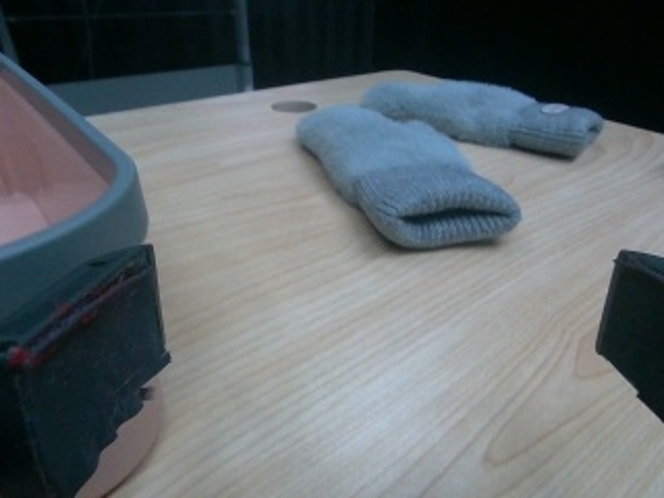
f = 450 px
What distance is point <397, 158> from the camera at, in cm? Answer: I'd estimate 29.3cm.
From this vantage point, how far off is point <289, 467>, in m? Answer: Depth: 0.144m.
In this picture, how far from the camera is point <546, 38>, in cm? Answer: Estimated at 67.2cm.
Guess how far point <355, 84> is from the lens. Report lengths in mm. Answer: 599mm.
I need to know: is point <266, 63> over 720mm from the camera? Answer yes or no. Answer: yes
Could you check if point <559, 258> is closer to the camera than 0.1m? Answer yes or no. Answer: no
